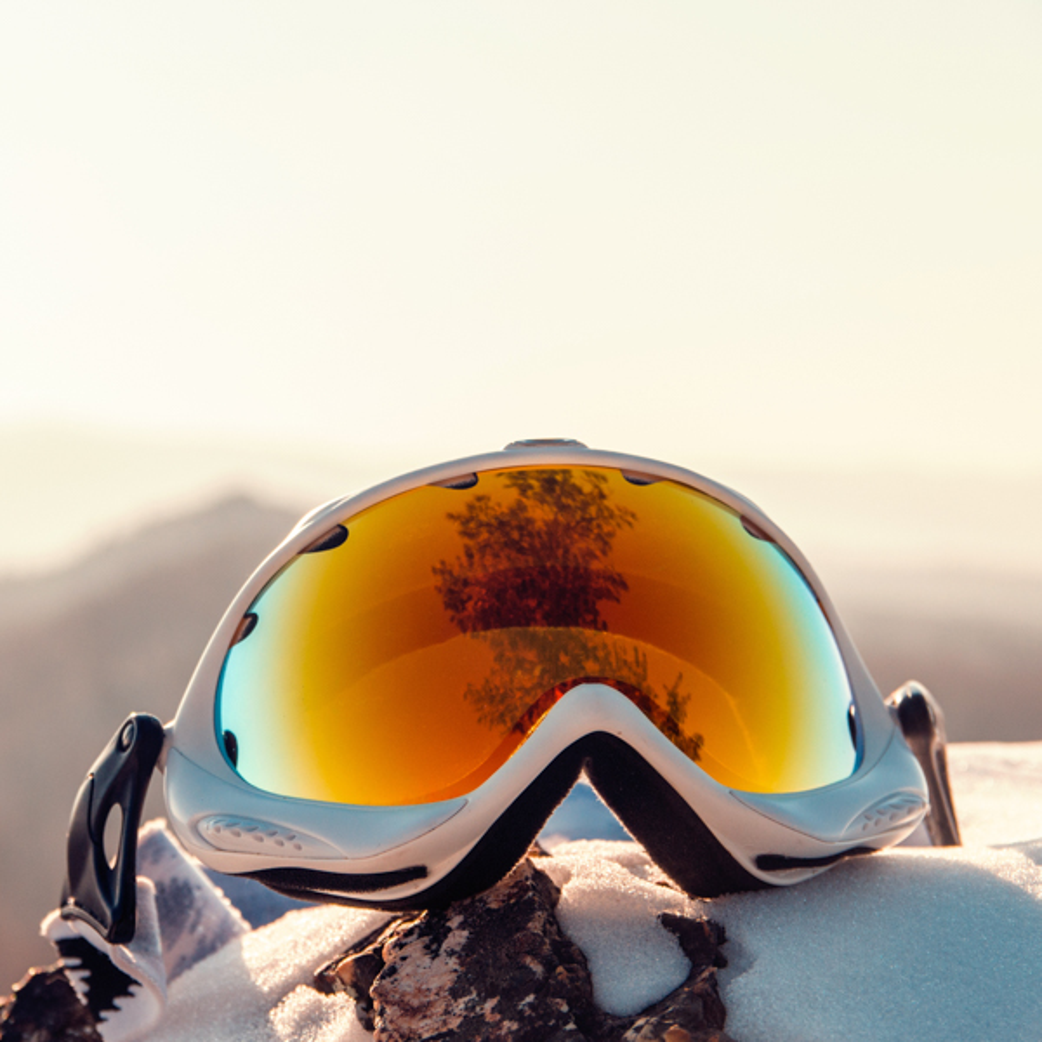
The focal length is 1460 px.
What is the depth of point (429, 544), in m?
0.351
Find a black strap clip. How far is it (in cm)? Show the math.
Position in the image: (89, 824)
Opposite edges: (92, 926), (136, 712)
Span in pixels = sqrt((136 - 92)^2 + (926 - 712)^2) = 218 px
True span ≈ 5.2 cm
Distance = focal length * true span / span in pixels = 1460 * 5.2 / 218 = 34.8 cm
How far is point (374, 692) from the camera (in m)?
0.338
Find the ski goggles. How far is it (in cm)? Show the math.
Position in the image: (516, 692)
Opposite edges: (113, 740), (919, 692)
Span in pixels = sqrt((919 - 113)^2 + (740 - 692)^2) = 807 px
True span ≈ 18.9 cm
Distance = focal length * true span / span in pixels = 1460 * 18.9 / 807 = 34.2 cm
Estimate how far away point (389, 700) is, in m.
0.337
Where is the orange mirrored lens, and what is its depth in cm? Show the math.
Position in the image: (530, 629)
Opposite edges: (228, 660), (827, 624)
Span in pixels = sqrt((827 - 228)^2 + (660 - 624)^2) = 600 px
True span ≈ 14.2 cm
Distance = focal length * true span / span in pixels = 1460 * 14.2 / 600 = 34.6 cm
